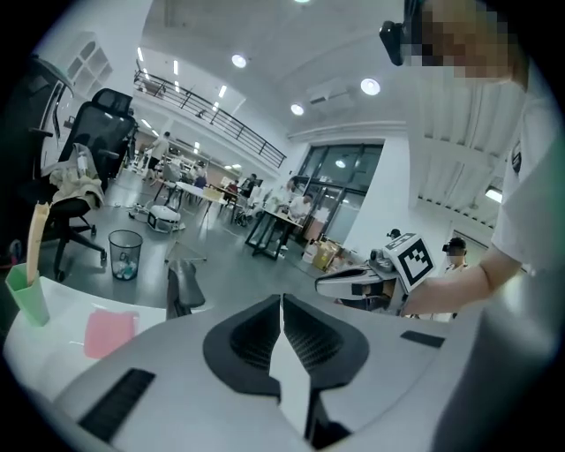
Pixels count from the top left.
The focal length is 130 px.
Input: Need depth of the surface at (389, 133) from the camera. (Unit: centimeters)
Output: about 292.3 cm
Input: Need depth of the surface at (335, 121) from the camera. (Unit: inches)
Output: about 162.7 in
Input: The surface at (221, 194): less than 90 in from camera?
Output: yes
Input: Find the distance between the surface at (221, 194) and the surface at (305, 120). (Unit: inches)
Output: about 231.1 in
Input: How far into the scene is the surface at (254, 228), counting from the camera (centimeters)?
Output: about 232.0 cm
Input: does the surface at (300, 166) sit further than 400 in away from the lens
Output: no
